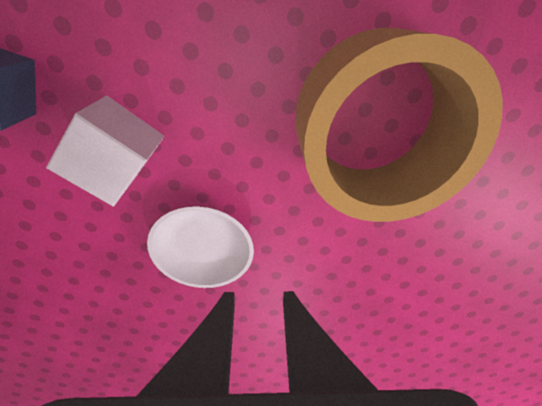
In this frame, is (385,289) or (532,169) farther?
(385,289)

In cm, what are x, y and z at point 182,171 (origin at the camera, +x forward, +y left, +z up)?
(21.7, 6.1, 2.2)

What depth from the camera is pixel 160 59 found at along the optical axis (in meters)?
0.180

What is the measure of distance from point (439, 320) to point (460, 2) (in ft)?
0.894

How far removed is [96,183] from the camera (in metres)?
0.177

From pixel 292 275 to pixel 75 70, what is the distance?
8.37 inches

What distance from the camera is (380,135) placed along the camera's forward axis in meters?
0.207

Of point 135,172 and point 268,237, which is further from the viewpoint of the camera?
point 268,237

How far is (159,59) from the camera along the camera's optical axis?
0.180 meters

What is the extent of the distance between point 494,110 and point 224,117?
5.71 inches

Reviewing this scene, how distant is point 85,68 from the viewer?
0.181 metres

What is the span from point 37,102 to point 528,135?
1.033 feet

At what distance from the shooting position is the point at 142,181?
8.69 inches

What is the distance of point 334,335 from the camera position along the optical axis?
0.318m

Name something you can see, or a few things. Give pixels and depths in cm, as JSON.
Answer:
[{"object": "block", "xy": [104, 149], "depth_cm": 16.6}, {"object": "bowl", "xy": [200, 247], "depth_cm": 24.8}]

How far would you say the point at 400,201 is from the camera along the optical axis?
18.1cm

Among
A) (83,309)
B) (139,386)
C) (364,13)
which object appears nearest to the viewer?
(364,13)

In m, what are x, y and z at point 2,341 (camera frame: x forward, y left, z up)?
(0.310, 0.266, -0.137)
